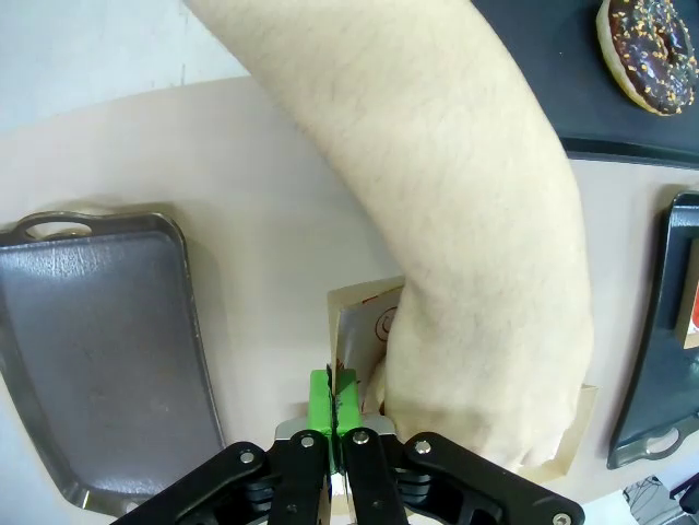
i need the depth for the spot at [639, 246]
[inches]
14.1
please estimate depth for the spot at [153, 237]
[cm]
32.5
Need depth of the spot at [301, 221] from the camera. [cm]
33.6
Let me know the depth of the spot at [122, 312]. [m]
0.343
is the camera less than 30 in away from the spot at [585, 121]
yes
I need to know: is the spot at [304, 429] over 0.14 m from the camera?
no
